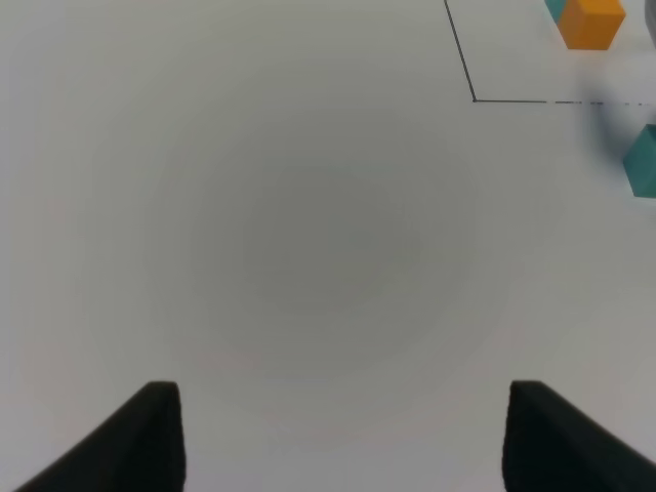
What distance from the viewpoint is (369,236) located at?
1.239 ft

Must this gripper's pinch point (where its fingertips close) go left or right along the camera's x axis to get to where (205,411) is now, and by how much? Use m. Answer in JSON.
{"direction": "left", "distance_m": 0.066}

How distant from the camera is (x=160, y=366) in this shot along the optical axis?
31.7cm

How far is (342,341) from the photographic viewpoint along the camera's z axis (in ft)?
1.09

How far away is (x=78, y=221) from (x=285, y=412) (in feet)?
0.56

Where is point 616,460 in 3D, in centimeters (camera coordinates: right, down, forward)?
(4.1, 3.0, 9.0)

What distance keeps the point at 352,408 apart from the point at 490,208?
165 millimetres

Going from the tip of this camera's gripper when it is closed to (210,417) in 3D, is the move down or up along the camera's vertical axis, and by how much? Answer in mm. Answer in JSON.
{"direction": "down", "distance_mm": 51}

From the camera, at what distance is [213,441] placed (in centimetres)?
29.7

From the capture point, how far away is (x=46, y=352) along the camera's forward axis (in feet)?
1.04

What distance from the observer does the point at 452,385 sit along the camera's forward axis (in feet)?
1.06

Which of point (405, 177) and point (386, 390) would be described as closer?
point (386, 390)

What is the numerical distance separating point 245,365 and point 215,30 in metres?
0.28

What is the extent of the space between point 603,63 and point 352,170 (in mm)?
239

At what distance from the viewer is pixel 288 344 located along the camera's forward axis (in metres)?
0.33

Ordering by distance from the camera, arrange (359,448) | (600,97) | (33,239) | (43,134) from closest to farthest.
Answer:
(359,448), (33,239), (43,134), (600,97)

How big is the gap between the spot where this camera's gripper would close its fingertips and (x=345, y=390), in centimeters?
19.9

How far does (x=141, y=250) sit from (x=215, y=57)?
0.18 m

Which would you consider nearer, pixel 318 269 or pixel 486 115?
pixel 318 269

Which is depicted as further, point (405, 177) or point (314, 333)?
point (405, 177)

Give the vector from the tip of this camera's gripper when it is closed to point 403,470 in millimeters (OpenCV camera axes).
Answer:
(30, 74, 172)

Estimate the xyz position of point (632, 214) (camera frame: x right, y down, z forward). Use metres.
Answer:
(0.193, -0.023, 0.405)

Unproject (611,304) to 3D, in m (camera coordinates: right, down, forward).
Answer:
(0.160, 0.032, 0.361)

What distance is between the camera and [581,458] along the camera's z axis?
0.09 m

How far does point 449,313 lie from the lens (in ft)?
1.15

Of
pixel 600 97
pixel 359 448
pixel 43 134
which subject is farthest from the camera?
pixel 600 97

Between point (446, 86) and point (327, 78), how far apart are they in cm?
8.9
